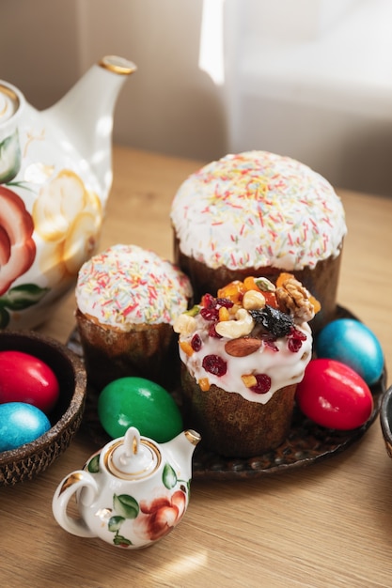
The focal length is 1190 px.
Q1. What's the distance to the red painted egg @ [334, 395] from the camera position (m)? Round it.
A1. 0.78 metres

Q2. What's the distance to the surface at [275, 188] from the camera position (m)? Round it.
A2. 0.82 metres

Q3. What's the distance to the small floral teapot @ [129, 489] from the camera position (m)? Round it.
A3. 0.69 metres

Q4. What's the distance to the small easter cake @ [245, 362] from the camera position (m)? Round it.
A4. 0.73 metres

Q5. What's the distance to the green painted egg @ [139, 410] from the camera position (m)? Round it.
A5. 0.76 metres

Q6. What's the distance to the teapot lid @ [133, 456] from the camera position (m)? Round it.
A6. 0.70 metres

